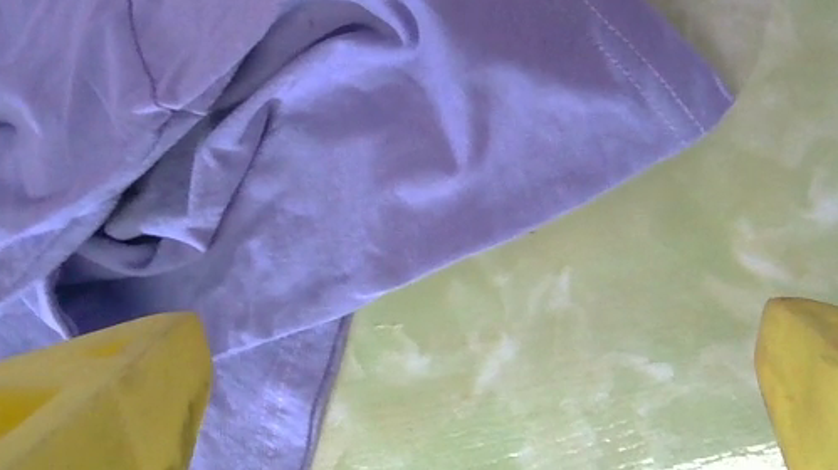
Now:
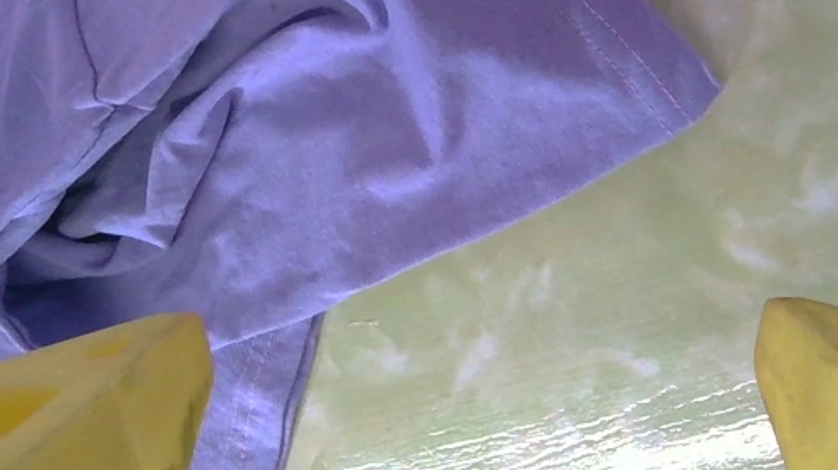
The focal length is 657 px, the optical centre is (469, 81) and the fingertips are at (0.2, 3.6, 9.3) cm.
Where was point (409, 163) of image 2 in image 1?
[436, 170]
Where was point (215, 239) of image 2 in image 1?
[250, 242]
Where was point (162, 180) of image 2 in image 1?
[203, 184]
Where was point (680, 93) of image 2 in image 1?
[694, 104]
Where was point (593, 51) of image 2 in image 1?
[612, 64]
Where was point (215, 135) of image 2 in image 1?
[253, 142]
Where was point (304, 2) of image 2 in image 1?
[340, 18]
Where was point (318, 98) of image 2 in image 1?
[351, 108]
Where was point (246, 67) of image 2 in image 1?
[285, 78]
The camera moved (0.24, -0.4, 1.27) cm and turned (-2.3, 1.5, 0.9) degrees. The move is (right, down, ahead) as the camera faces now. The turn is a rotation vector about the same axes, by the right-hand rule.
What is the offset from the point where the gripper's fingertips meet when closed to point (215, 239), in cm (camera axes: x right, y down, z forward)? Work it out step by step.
Match in image 1: (250, 242)
Lens distortion: small
With the camera's turn undone = (250, 242) rotated by (2.3, -1.5, -0.9) degrees = (235, 219)
Parallax in x = 235 - 215 = 20 px
Pixels from centre = 235 - 469 = -234 px
Depth = (focal length * move right - pixels from centre * move ahead) / parallax = (657 * 0.24 - (-234) * 1.27) / 20 = (157.68 - (-297.18)) / 20 = 454.86 / 20 = 22.7 cm
Right of the camera = (x - centre x) * depth / focal length = (215 - 469) * 22.7 / 657 = -8.8 cm
Down from the camera = (y - centre y) * depth / focal length = (239 - 81) * 22.7 / 657 = 5.5 cm
From the fingertips = (right, down, depth) - fingertips = (-8.8, 5.5, 22.7) - (0.2, 3.6, 9.3) = (-9.0, 1.9, 13.4) cm
Is that point where the fingertips would close? no
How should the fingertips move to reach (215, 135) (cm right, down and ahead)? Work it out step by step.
Match in image 1: (253, 142)
Lens distortion: small
With the camera's turn undone = (253, 142) rotated by (2.3, -1.5, -0.9) degrees = (235, 119)
Parallax in x = 235 - 215 = 20 px
Pixels from centre = 235 - 469 = -234 px
Depth = (focal length * move right - pixels from centre * move ahead) / parallax = (657 * 0.24 - (-234) * 1.27) / 20 = (157.68 - (-297.18)) / 20 = 454.86 / 20 = 22.7 cm
Right of the camera = (x - centre x) * depth / focal length = (215 - 469) * 22.7 / 657 = -8.8 cm
Down from the camera = (y - centre y) * depth / focal length = (135 - 81) * 22.7 / 657 = 1.9 cm
From the fingertips = (right, down, depth) - fingertips = (-8.8, 1.9, 22.7) - (0.2, 3.6, 9.3) = (-9.0, -1.7, 13.4) cm
Is that point where the fingertips would close? no
